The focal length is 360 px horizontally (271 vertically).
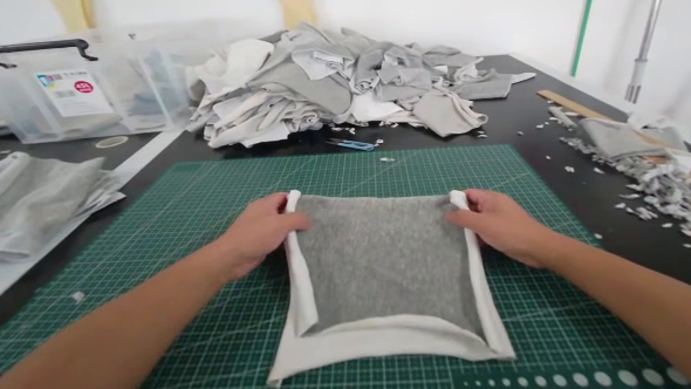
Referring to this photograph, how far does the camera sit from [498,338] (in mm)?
334

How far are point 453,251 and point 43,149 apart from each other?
1034 mm

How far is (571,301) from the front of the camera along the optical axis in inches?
14.87

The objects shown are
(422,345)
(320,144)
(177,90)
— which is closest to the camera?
(422,345)

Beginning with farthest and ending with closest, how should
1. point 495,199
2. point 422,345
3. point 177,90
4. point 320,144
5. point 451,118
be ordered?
point 177,90 → point 320,144 → point 451,118 → point 495,199 → point 422,345

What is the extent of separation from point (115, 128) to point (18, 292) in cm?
64.1

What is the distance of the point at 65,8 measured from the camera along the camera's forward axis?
1.130m

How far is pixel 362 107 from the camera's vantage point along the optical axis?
75.1cm

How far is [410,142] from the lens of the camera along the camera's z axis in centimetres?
67.7

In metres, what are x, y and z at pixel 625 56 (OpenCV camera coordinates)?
(1.066, -0.664, 1.166)

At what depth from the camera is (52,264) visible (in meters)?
0.525

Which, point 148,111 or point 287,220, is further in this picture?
point 148,111

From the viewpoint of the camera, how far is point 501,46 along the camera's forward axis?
1.166 metres

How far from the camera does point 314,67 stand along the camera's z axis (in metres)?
0.694

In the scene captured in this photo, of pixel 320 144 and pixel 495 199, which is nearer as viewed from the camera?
pixel 495 199

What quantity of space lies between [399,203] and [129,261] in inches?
13.47

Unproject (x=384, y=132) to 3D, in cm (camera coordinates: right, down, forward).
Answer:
(8.3, -17.1, 74.8)

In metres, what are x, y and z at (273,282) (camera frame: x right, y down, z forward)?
(-0.075, 0.116, 0.445)

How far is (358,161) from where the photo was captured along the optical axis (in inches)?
25.02

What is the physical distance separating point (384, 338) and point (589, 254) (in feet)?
0.665

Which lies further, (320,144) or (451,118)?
(320,144)

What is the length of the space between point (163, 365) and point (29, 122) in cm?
92.4

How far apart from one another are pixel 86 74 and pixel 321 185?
630 millimetres
